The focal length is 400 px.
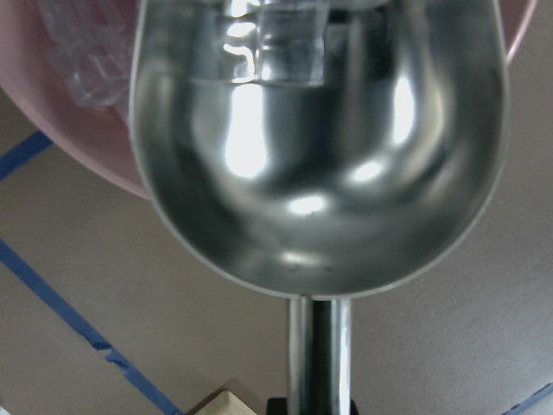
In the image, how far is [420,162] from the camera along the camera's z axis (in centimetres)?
12.5

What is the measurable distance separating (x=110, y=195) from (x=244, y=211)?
0.143m

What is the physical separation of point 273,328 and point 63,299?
13.8 centimetres

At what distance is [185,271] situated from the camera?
25.8 cm

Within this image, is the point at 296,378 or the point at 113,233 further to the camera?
the point at 113,233

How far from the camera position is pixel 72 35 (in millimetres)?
150

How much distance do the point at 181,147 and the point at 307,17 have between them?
0.196 feet

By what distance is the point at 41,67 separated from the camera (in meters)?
0.143

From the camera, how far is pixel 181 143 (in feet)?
0.405

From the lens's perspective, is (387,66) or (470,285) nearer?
(387,66)

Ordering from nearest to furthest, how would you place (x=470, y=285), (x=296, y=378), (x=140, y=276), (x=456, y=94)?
1. (x=296, y=378)
2. (x=456, y=94)
3. (x=140, y=276)
4. (x=470, y=285)

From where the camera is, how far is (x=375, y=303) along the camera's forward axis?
28.9 centimetres

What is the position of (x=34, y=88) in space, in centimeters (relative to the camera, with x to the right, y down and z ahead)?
(-8.0, -3.9, 13.1)

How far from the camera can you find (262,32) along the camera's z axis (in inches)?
5.18

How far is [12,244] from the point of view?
0.234m

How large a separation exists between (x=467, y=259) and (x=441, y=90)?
0.660 feet

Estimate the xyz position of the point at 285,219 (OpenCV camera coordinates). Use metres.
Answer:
(0.002, 0.004, 0.123)

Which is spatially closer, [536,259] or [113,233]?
[113,233]

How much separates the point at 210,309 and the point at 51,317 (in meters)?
0.099

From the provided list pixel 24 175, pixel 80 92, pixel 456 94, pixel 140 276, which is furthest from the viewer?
pixel 140 276

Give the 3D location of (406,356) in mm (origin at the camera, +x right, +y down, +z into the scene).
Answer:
(100, 117, 310)

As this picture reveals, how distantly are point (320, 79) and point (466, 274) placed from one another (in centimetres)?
22.4

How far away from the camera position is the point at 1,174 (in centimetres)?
22.1
